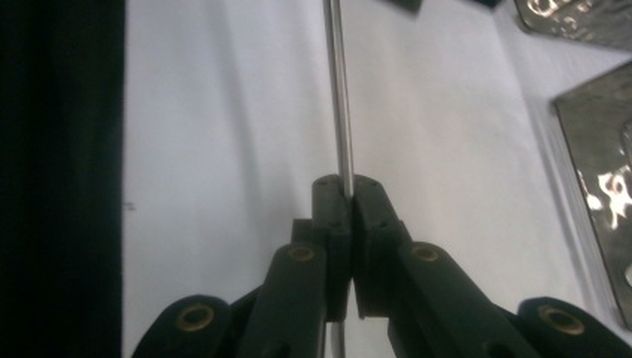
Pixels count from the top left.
- From the camera's point of view, is the spot at pixel [90, 309] or the spot at pixel [553, 287] farther away? Use a full sentence.
- Looking at the spot at pixel [553, 287] and the spot at pixel [90, 309], the one further back is the spot at pixel [553, 287].
- In terms of depth, which comes first from the camera: the spot at pixel [537, 170] or the spot at pixel [196, 212]? Use a full sentence.
- The nearer to the camera, of the spot at pixel [537, 170] and the spot at pixel [196, 212], is the spot at pixel [196, 212].
- How much distance separates the camera from the spot at pixel [219, 179]? (Unit: centimetres) Use a full sentence.
- In this image, the depth of the spot at pixel [219, 179] is roughly 12.3 cm.
- what is distance between the spot at pixel [359, 233] and the spot at pixel [309, 175]
(Unit: centimetres) Use a full sentence.
- distance from the spot at pixel [359, 233] to the spot at pixel [309, 175] is roughly 6.2 cm
